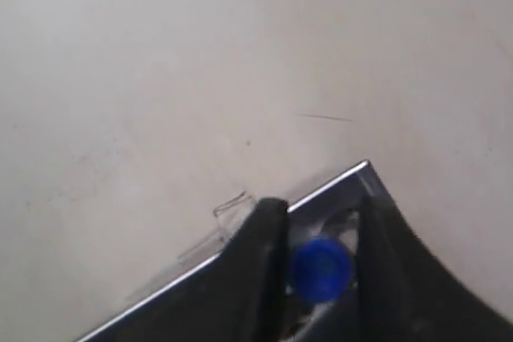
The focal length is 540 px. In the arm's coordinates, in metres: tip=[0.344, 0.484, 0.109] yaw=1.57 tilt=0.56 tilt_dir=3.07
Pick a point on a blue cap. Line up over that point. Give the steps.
Blue cap: at (320, 263)
Going straight down, the gripper lands at: (324, 236)
Gap right in the image ≈ -0.001 m
Gap up in the image ≈ -0.006 m
Image right, in the arm's axes = (cos(yaw), sin(yaw)) = (cos(1.57), sin(1.57)) = (0.001, 1.000)
Image up, in the arm's axes = (-sin(yaw), cos(yaw)) = (-1.000, 0.001)
Move = gap right * image right + gap up * image up = -0.001 * (0.001, 1.000) + (-0.006) * (-1.000, 0.001) = (0.006, -0.001) m
Target = tip + move = (0.344, 0.484) + (0.006, -0.001) = (0.350, 0.483) m
Length of the move = sqrt(0.006^2 + (-0.001)^2) = 0.006 m
Already lined up (within 0.02 m)? 0.006 < 0.02, so yes
